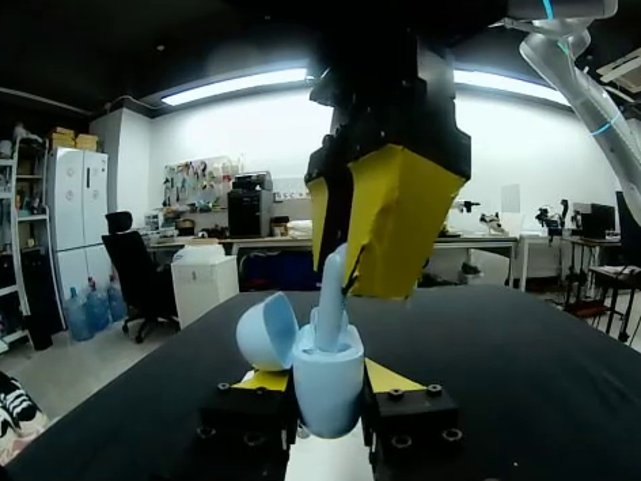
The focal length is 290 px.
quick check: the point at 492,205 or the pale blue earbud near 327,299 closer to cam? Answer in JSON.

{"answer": "pale blue earbud near 327,299"}

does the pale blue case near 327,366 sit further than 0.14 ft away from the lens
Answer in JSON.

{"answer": true}

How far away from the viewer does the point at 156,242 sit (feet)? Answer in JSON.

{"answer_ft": 9.4}

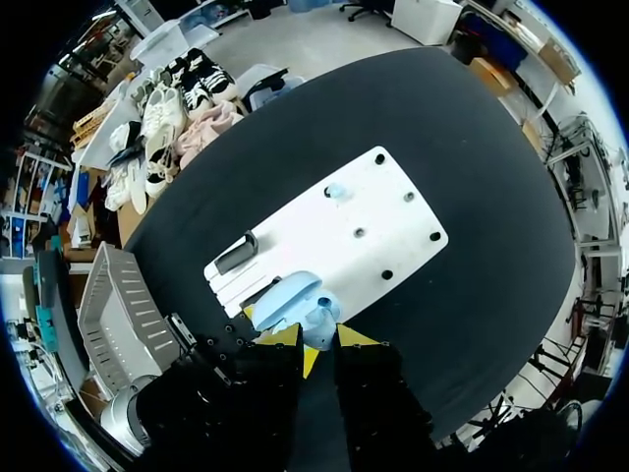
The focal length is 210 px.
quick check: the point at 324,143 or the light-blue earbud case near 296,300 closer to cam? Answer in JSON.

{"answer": "light-blue earbud case near 296,300"}

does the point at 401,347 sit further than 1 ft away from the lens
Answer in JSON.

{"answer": false}

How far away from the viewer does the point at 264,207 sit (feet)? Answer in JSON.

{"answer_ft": 0.9}

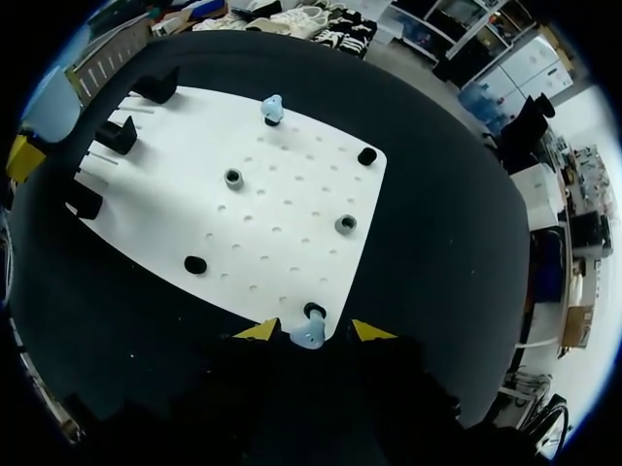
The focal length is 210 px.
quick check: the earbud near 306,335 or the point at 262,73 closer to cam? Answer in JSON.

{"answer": "earbud near 306,335"}

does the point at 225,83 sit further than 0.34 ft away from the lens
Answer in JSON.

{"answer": true}

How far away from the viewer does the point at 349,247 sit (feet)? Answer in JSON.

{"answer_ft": 0.5}

